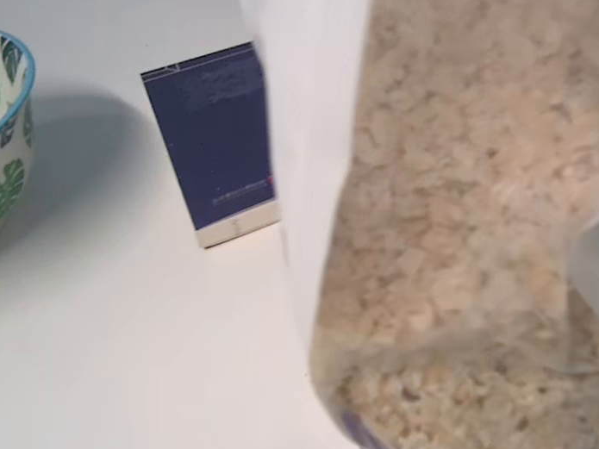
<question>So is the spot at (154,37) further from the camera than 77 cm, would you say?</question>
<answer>no</answer>
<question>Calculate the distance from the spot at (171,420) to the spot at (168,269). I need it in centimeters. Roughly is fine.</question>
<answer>6</answer>
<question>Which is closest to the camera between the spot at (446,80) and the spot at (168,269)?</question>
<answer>spot at (446,80)</answer>
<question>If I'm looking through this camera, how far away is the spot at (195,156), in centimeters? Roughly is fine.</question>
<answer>28</answer>
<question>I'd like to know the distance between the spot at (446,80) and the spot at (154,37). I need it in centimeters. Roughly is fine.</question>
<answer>34</answer>
